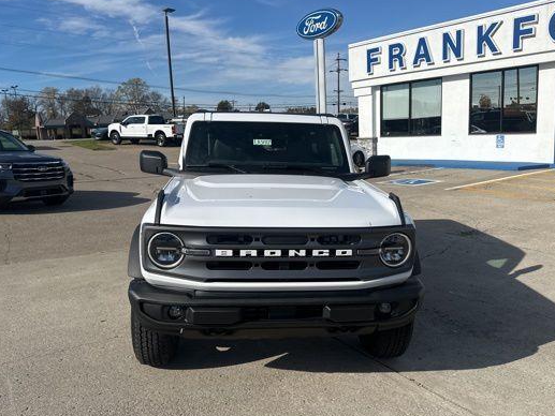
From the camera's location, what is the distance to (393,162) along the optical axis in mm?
19939

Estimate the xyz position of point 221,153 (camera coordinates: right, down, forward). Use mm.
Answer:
(-510, -496, 4659)

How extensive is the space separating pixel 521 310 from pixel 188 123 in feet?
11.7

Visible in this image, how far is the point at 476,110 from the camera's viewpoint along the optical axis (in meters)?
17.5

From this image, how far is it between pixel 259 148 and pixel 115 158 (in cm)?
2140

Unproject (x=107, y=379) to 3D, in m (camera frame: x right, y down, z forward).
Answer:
(-1.15, 1.17, 3.49)

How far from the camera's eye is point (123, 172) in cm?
1876

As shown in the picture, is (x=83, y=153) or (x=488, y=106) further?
(x=83, y=153)

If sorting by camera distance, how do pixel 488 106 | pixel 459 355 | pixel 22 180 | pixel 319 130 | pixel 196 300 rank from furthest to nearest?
1. pixel 488 106
2. pixel 22 180
3. pixel 319 130
4. pixel 459 355
5. pixel 196 300

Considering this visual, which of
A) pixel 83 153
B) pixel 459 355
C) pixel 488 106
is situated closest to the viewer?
pixel 459 355

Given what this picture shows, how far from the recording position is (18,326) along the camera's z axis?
14.6 ft

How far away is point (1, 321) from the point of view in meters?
4.58

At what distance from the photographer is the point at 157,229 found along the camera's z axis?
3072mm

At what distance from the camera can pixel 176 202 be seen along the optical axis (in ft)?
11.2

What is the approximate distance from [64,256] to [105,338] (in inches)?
123

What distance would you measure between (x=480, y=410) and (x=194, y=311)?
181cm

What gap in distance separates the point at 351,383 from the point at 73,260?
461 cm

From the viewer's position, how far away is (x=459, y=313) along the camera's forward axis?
456cm

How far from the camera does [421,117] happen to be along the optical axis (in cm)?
1956

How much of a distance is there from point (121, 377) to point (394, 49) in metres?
18.7

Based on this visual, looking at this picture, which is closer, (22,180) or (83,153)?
(22,180)

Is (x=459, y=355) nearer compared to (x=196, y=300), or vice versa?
(x=196, y=300)

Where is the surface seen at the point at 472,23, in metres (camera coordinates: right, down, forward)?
(6.53, -6.19, 16.84)
